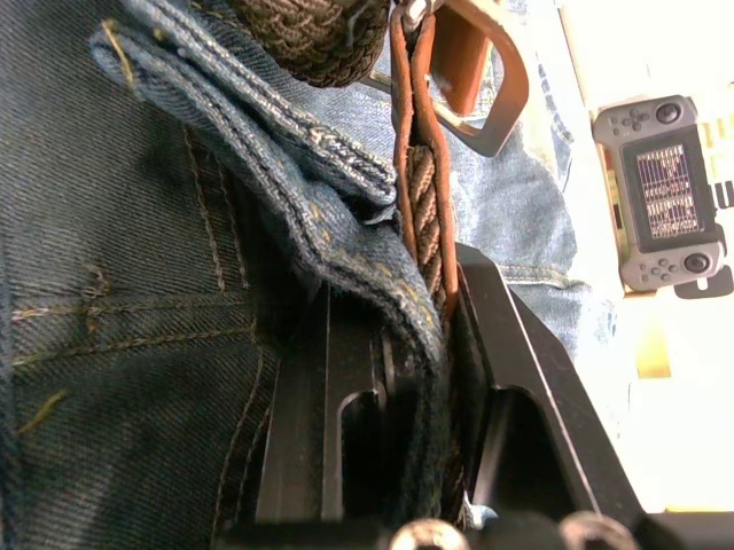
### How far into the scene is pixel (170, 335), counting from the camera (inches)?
3.4

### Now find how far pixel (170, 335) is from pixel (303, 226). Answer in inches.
1.6

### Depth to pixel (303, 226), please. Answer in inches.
2.6

